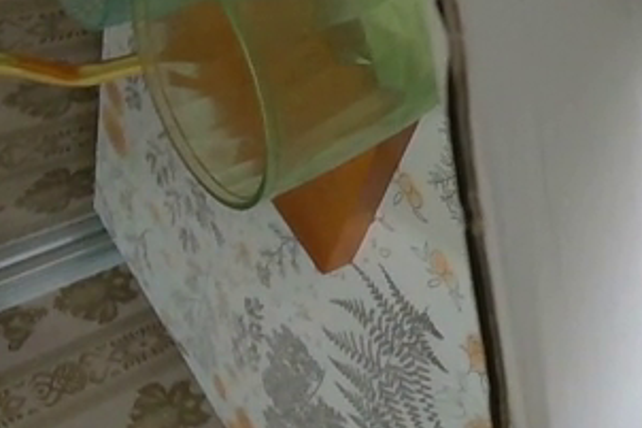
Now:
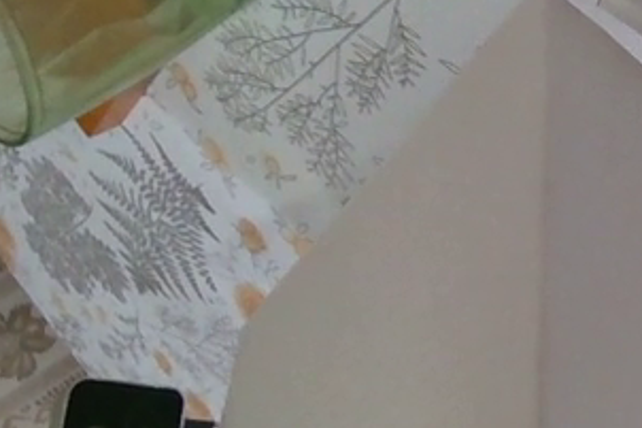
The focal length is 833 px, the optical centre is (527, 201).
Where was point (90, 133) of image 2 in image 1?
[323, 270]
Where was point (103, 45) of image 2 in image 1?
[334, 87]
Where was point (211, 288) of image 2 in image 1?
out of view
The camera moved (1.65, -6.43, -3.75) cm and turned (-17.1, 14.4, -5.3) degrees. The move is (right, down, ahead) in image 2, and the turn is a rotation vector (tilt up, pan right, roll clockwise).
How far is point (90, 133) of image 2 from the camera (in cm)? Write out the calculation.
Same point in image 1: (323, 270)
Lens distortion: small
Without the rotation = (323, 270) rotated by (17.1, -14.4, 5.3) degrees = (77, -21)
Disparity in y = -21 - 133 = -154 px
Pixels from centre = -21 - 201 = -222 px
Depth = (focal length · move down - pixels from centre · move ahead) / disparity = (833 · (-6.43) - (-222) · (-3.75)) / (-154) = (-5356.19 - 832.5) / (-154) = -6188.69 / (-154) = 40.2 cm
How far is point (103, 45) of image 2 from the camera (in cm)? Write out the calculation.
Same point in image 1: (334, 87)
Lens distortion: small
Without the rotation = (334, 87) rotated by (17.1, -14.4, 5.3) degrees = (87, -247)
Disparity in y = -247 - 45 = -292 px
Pixels from centre = -247 - 201 = -448 px
Depth = (focal length · move down - pixels from centre · move ahead) / disparity = (833 · (-6.43) - (-448) · (-3.75)) / (-292) = (-5356.19 - 1680) / (-292) = -7036.19 / (-292) = 24.1 cm
